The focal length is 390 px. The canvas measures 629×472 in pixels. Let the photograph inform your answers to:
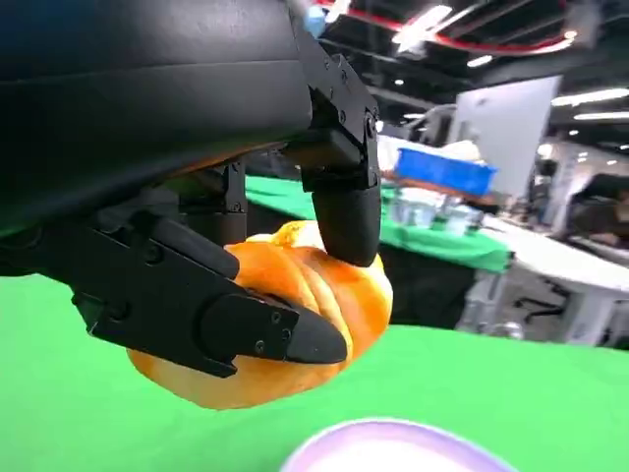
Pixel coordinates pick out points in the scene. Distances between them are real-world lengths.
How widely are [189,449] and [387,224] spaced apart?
664 millimetres

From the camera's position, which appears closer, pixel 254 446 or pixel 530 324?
pixel 254 446

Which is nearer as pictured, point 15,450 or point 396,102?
point 15,450

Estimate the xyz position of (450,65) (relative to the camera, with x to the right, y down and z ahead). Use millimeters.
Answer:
(1975, -2612, 5814)

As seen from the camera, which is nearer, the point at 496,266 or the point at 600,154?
the point at 496,266

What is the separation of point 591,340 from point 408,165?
746mm

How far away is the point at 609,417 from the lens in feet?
1.381

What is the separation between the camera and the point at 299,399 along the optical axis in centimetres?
34.2

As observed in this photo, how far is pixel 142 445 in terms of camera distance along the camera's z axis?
258 mm

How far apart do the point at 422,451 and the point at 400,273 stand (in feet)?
1.990

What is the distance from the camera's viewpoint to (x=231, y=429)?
29.1cm

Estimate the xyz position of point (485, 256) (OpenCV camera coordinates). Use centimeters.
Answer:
(37.9, 4.3, 88.8)

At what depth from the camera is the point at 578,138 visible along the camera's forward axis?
5.156 metres

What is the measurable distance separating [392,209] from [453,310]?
0.284 m

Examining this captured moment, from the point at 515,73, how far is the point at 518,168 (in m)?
5.270

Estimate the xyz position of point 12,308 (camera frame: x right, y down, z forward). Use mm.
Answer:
(-305, 71, 380)

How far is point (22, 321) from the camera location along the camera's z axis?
0.364 metres

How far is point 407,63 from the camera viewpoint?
5.761 m

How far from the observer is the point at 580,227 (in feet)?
8.768

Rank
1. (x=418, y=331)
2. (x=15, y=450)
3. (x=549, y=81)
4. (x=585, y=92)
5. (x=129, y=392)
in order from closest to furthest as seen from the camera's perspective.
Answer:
(x=15, y=450) < (x=129, y=392) < (x=418, y=331) < (x=549, y=81) < (x=585, y=92)

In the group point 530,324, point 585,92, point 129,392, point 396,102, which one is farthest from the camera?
point 396,102

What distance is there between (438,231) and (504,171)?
50.7 centimetres

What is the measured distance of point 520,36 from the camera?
518.3cm
